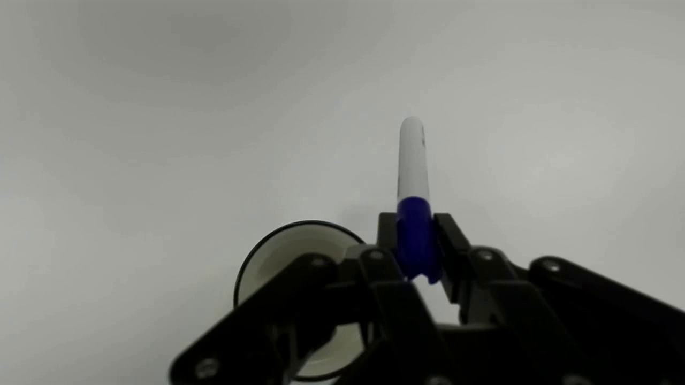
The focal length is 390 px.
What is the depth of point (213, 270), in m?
0.321
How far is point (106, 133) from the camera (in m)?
0.336
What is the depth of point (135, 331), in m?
0.301
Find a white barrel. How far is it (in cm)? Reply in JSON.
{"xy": [413, 160], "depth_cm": 20.4}
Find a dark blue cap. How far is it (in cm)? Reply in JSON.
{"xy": [415, 226], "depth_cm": 15.9}
